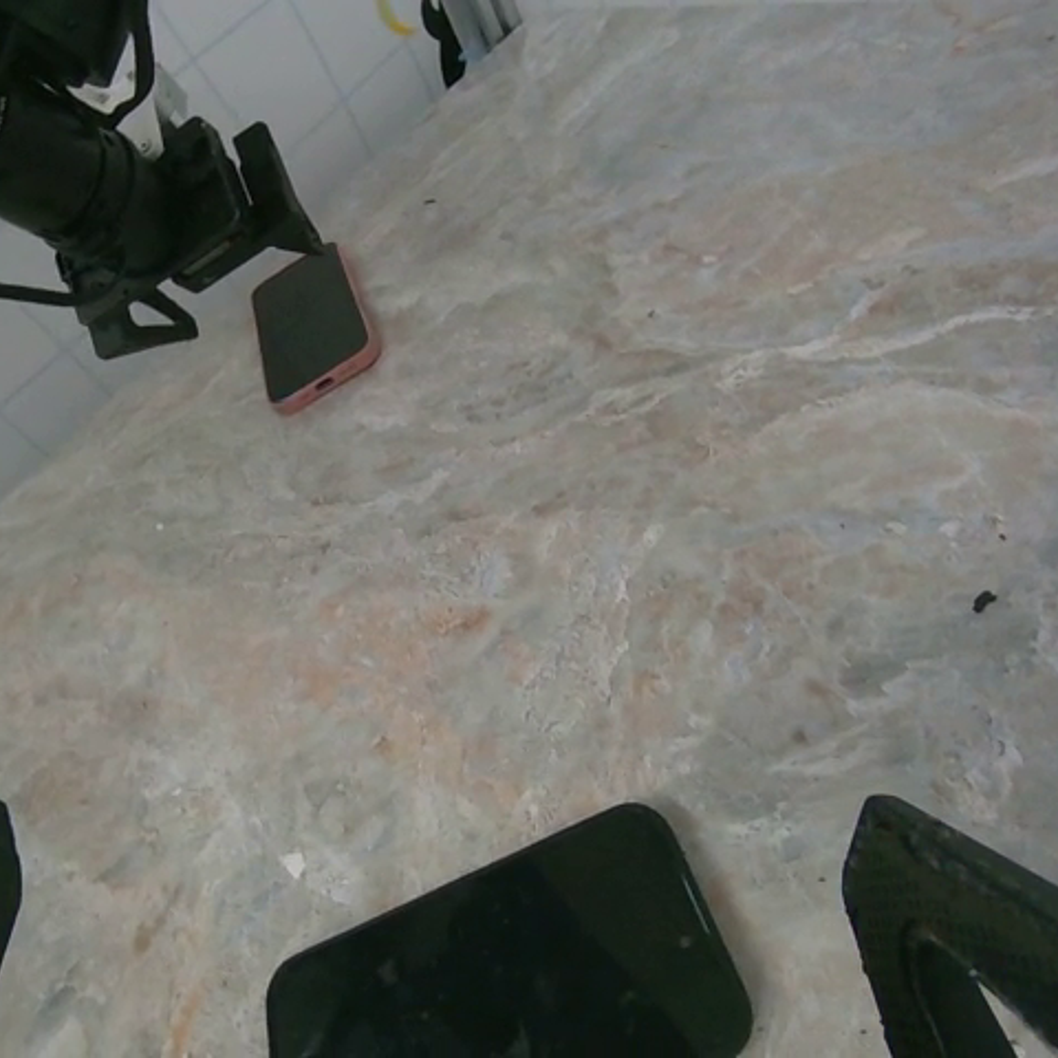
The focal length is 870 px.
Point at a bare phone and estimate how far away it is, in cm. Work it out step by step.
Location: (316, 336)
Opposite edges: (261, 353), (360, 304)
Apparent size = √((360 − 261)² + (353 − 304)²) = 110 px
Actual size ≈ 7.2 cm
Depth = focal length × actual size / apparent size = 870 × 7.2 / 110 = 56.9 cm
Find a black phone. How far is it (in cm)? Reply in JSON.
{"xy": [576, 948], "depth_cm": 25.4}
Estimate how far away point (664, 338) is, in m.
0.404
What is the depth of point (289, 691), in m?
0.382
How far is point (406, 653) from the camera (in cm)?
36.4
